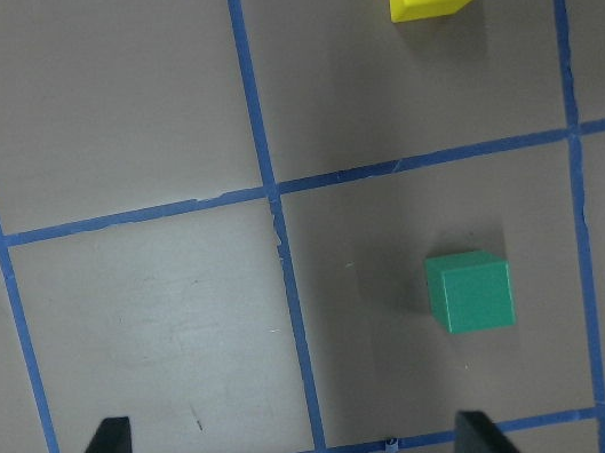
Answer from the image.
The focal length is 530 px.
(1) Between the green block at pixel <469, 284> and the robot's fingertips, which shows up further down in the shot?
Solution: the robot's fingertips
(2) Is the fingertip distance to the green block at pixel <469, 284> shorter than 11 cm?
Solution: no
